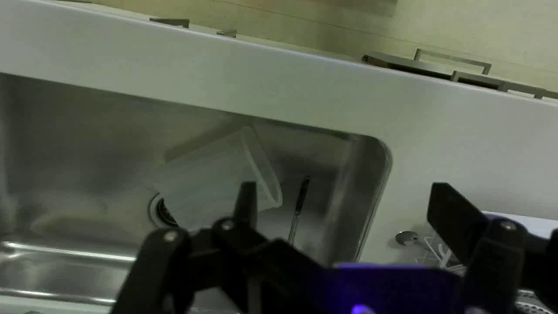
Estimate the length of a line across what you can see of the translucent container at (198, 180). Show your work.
True size ~ 22.5 cm
Edge pixels: (167, 207), (269, 163)
Apparent size = sqrt((269 - 167)**2 + (207 - 163)**2) = 111 px
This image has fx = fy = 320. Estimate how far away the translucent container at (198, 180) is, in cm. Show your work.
Depth = focal length * true size / apparent size = 320 * 22.5 / 111 = 64.9 cm
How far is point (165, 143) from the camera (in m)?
0.650
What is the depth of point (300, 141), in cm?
65.4
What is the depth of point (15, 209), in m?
0.701
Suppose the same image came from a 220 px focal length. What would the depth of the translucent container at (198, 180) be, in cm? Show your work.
Depth = focal length * true size / apparent size = 220 * 22.5 / 111 = 44.6 cm
